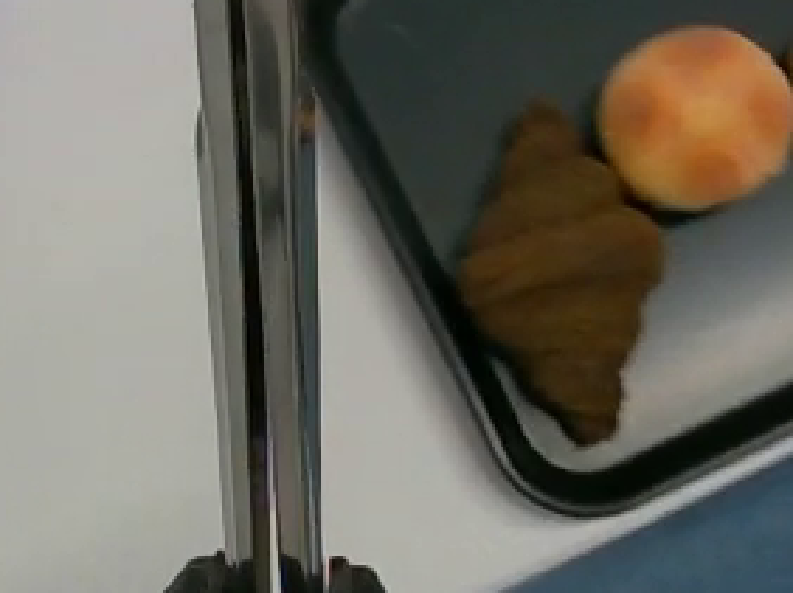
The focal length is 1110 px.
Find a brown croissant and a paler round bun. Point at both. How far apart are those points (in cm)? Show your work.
Brown croissant: at (561, 265), depth: about 36.7 cm
Paler round bun: at (698, 116), depth: about 37.9 cm
Difference across the image: about 7.3 cm
Depth difference = 37.9 - 36.7 = 1.2 cm
Distance = sqrt(difference across the image^2 + depth difference^2) = sqrt(7.3^2 + 1.2^2) = 7.4 cm
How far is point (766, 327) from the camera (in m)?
0.408
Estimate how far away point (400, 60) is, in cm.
42.6
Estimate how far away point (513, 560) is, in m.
0.413
